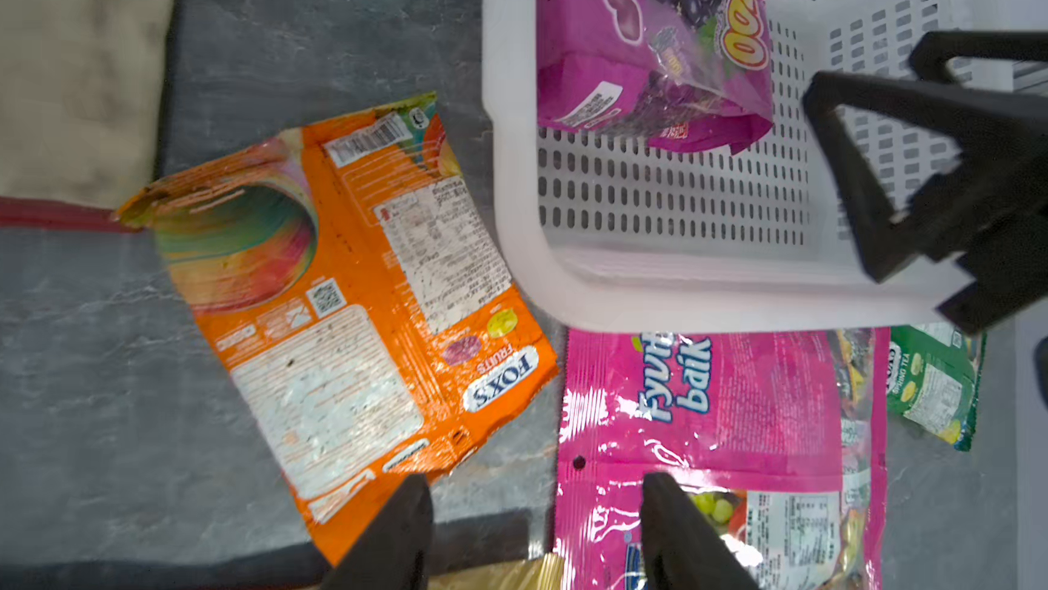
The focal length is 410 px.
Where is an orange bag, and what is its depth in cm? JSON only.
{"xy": [349, 315], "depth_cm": 17.1}
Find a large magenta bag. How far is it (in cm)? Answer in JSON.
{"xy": [720, 438], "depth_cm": 24.3}
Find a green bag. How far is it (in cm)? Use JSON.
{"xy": [934, 389], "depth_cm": 35.4}
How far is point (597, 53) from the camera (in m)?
0.18
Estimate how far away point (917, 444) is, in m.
0.39
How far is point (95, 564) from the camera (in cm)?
15.7
